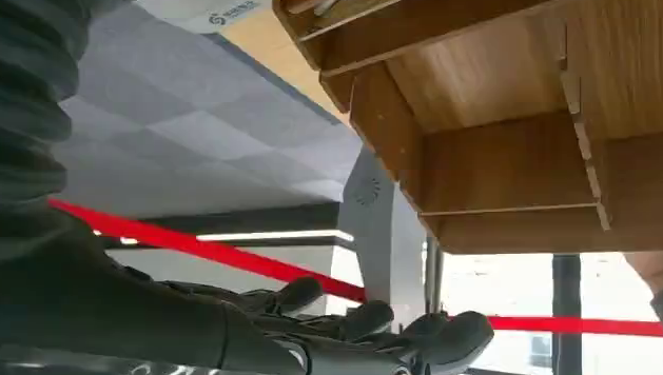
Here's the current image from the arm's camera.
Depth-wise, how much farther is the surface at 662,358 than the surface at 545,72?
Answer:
~2.483 m
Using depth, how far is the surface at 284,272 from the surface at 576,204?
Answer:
~0.929 m
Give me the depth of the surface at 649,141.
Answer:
~0.222 m
